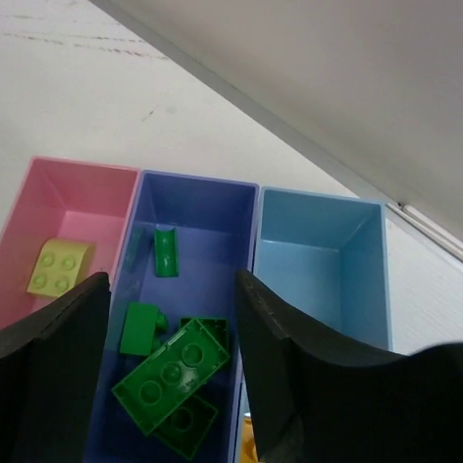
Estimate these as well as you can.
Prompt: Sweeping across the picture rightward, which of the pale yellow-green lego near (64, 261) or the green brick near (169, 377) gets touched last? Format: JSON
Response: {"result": "the green brick"}

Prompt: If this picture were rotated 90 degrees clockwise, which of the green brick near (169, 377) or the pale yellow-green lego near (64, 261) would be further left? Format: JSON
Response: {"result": "the green brick"}

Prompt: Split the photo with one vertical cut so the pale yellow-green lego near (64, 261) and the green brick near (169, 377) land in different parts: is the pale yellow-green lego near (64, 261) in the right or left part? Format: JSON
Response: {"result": "left"}

